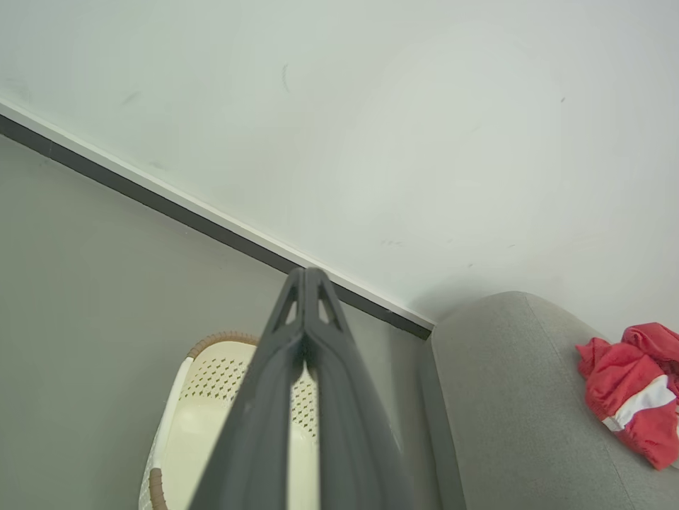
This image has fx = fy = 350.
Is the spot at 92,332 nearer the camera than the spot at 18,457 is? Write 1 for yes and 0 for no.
0
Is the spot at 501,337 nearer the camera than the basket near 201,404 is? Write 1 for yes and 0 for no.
0
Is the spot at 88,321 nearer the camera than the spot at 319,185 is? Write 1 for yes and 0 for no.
1
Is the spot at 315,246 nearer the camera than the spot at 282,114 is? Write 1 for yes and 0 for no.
0
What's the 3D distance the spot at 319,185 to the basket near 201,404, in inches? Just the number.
16.1
